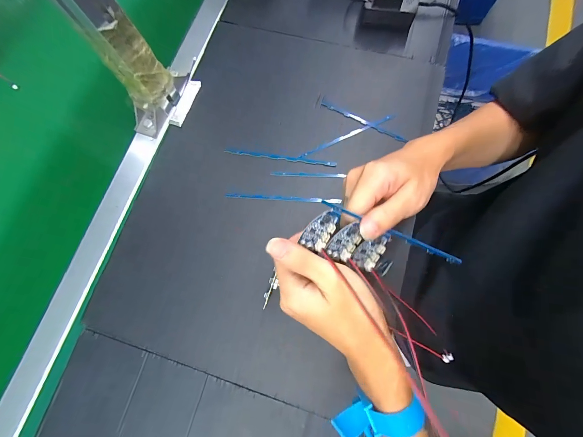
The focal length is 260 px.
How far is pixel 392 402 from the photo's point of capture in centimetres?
19.4

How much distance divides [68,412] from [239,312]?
0.213 m

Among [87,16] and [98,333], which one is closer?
[87,16]

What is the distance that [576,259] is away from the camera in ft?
0.673

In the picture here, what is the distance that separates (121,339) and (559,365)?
0.438m

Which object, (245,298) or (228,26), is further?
(228,26)

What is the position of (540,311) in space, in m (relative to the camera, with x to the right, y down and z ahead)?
(0.224, 0.084, 0.237)

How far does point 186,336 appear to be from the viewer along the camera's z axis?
32.8 centimetres

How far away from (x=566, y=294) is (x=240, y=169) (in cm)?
37.7

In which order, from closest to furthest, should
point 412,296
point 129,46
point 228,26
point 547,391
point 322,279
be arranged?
point 322,279 < point 547,391 < point 129,46 < point 412,296 < point 228,26

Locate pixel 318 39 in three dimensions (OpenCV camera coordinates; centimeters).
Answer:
(4.3, -28.0, 41.2)

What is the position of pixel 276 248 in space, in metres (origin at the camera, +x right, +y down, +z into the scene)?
(-0.011, 0.023, 0.199)

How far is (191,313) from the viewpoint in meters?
0.350

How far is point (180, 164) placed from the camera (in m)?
0.390

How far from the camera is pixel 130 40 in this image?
0.297 metres

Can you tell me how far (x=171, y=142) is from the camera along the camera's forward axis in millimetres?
381

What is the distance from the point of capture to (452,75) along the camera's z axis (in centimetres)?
105.6

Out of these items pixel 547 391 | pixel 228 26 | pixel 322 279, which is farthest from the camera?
pixel 228 26

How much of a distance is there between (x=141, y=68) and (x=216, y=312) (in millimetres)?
320

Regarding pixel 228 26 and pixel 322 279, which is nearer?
pixel 322 279

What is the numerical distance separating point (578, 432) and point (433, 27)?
20.02 inches

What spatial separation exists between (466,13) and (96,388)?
1.724m

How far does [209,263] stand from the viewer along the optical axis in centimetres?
39.2
